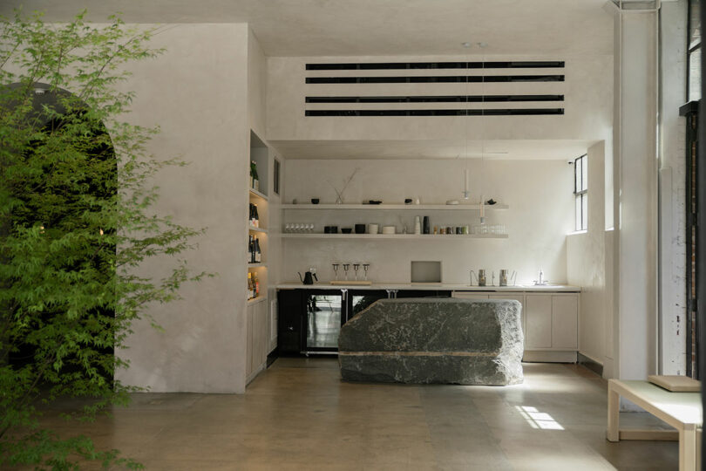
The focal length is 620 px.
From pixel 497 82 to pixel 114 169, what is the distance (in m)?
4.35

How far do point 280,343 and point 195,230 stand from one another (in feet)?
8.09

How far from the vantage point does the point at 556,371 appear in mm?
7273

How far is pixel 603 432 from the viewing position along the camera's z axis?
473cm

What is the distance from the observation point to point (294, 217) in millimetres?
8828

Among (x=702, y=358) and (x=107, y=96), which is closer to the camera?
(x=702, y=358)

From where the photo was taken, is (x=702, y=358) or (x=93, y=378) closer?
(x=702, y=358)

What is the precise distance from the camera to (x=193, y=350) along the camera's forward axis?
6043mm

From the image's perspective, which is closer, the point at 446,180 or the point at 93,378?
the point at 93,378

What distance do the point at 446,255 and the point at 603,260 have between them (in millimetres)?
2298

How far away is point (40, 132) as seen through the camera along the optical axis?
3621 mm

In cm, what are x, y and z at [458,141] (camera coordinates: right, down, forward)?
(127, -112, 743)

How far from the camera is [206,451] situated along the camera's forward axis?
4.23 metres

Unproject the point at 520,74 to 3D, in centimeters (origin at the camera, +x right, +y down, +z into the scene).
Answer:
(195, -187, 720)

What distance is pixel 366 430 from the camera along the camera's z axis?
15.5 feet

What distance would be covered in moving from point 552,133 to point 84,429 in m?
5.69

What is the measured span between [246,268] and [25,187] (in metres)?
2.68

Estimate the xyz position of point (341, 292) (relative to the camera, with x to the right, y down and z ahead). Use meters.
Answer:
(-0.15, 0.74, 7.96)

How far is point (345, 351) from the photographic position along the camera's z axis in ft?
20.9

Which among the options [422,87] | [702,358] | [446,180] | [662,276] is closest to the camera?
[702,358]

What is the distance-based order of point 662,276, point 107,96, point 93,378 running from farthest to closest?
point 662,276, point 107,96, point 93,378

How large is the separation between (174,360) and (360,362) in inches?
72.8

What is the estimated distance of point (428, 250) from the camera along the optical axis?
348 inches
